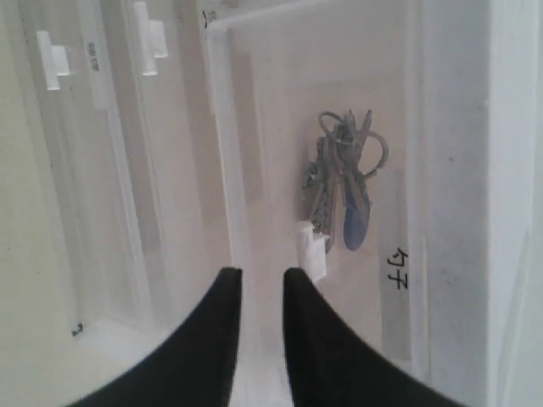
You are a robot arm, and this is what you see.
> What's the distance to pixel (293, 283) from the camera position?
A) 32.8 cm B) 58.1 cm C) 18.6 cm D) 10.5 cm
D) 10.5 cm
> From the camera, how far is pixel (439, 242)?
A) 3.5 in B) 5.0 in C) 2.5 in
B) 5.0 in
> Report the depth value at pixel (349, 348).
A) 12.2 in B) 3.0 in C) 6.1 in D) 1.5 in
B) 3.0 in
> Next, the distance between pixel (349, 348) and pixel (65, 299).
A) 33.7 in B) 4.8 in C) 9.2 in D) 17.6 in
C) 9.2 in
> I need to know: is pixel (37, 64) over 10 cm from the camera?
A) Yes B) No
A) Yes
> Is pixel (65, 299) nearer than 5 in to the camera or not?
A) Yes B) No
B) No
